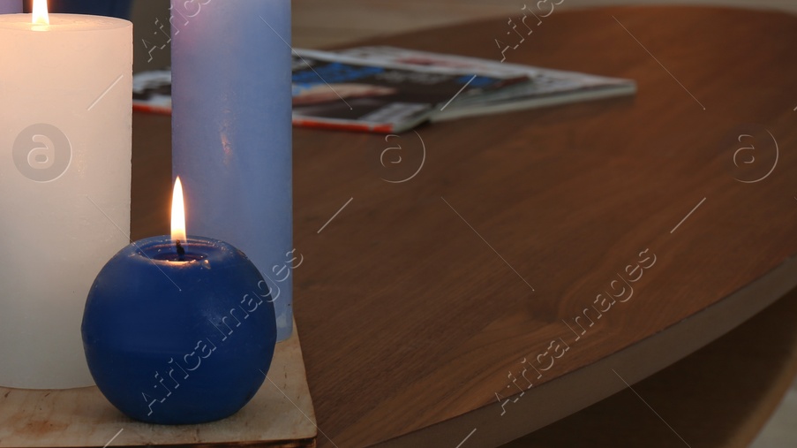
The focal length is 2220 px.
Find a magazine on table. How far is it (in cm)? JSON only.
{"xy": [404, 87], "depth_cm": 159.4}
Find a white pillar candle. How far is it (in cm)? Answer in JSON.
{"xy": [42, 188], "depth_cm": 100.4}
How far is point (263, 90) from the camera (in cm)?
104.3
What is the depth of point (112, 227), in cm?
101.7
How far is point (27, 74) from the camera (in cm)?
98.9
